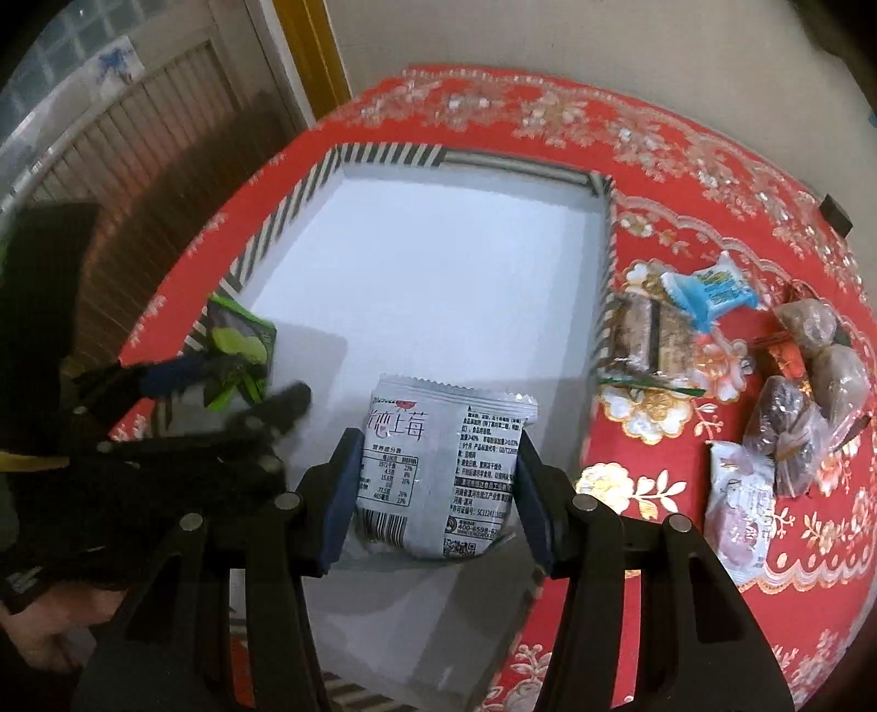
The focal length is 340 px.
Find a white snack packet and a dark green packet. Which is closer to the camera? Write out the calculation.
White snack packet: pixel (439, 455), depth ≈ 10.1 cm
Dark green packet: pixel (239, 332), depth ≈ 16.3 cm
Compare the depths: 10.1 < 16.3
Closer: white snack packet
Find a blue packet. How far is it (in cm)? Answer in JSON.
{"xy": [707, 292], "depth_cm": 15.9}
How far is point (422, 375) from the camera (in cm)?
17.9
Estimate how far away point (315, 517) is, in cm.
7.1
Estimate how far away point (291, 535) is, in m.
0.065
